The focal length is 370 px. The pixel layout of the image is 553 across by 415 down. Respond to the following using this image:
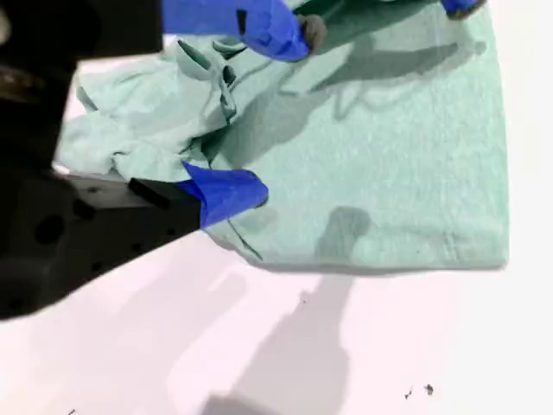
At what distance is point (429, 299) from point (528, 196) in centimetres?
5.6

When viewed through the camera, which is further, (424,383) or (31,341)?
(31,341)

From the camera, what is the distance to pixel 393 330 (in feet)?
0.469

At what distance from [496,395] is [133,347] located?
0.156 m

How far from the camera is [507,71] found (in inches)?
6.60

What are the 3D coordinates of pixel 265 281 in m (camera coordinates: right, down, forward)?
(-0.014, 0.042, 0.175)

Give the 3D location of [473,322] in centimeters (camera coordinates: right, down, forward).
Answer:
(6.3, 4.8, 13.3)

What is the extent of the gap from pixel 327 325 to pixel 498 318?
6.2 cm

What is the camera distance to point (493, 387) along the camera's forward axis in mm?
124

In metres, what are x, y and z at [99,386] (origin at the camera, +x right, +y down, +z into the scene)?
(-0.094, 0.098, 0.184)

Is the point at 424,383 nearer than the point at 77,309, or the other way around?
the point at 424,383

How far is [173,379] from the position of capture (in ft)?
0.558

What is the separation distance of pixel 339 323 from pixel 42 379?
0.162 m

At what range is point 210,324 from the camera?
0.572 feet

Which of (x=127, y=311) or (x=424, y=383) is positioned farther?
(x=127, y=311)

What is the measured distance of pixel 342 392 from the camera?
0.462 feet

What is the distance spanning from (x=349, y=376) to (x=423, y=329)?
3.4cm

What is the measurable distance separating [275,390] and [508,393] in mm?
83

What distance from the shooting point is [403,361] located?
0.137 m

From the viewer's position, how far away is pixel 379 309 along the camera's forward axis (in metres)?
0.149

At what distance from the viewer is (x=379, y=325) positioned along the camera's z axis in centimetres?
14.6
